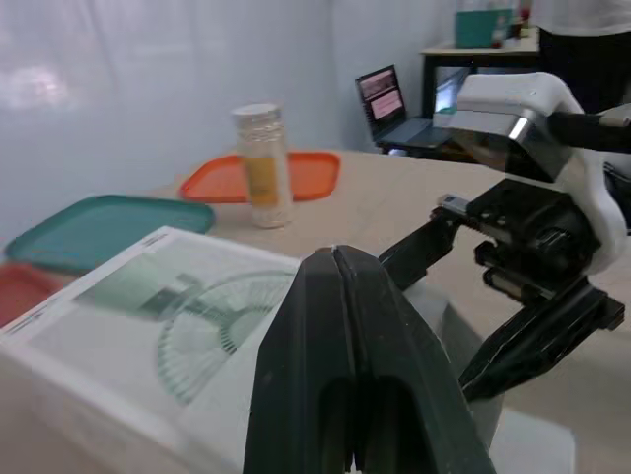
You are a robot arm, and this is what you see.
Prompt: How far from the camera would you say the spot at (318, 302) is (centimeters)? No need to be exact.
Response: 7 cm.

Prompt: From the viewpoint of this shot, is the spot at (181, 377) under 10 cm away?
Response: No.

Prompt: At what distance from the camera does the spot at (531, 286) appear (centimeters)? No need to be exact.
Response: 18 cm.

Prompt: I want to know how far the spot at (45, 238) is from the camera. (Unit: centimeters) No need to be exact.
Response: 55 cm.

